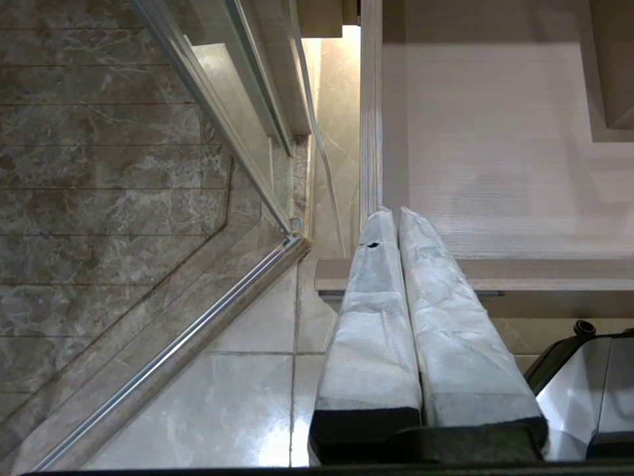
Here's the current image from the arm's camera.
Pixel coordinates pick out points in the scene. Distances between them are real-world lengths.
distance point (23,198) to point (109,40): 0.294 m
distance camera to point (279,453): 0.578 m
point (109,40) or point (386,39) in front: point (386,39)
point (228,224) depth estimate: 0.658 m
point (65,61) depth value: 0.749 m
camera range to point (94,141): 0.711 m
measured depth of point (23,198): 0.688 m
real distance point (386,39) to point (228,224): 0.346 m
